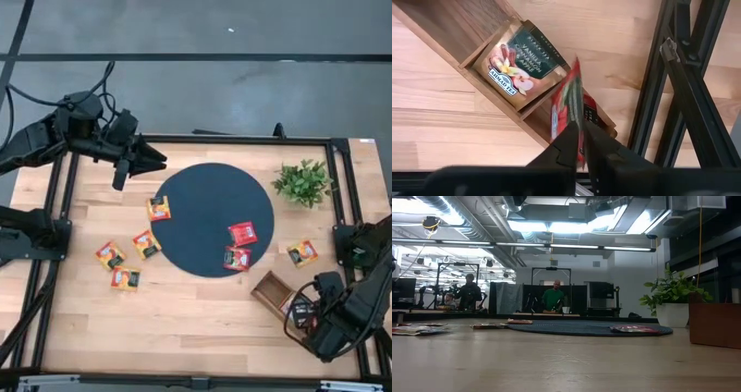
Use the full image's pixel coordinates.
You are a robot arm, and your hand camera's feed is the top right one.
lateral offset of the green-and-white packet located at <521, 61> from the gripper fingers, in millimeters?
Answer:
Left: 49 millimeters.
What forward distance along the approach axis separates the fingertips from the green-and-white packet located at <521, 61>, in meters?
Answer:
0.059 meters.
